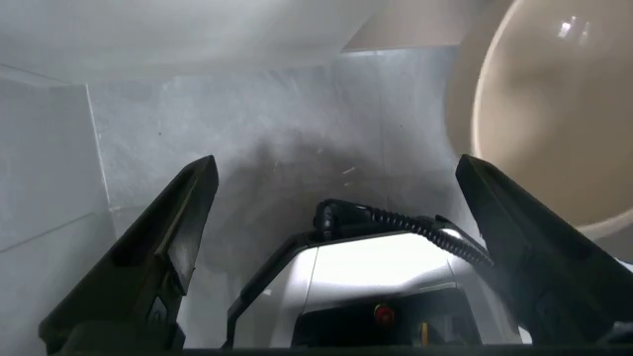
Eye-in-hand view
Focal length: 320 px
The depth of the point at 415,38 is 47.5cm.
The distance between the lens and the point at 453,212 is 70.2cm.
From the look of it, the point at 30,220 is 39.8cm from the camera.
The estimated depth of the point at 183,89 from the camera is 55.6cm.
The depth of the point at 337,83 is 60.1cm.
The point at 463,270 lies at roughly 46.5cm from the camera.
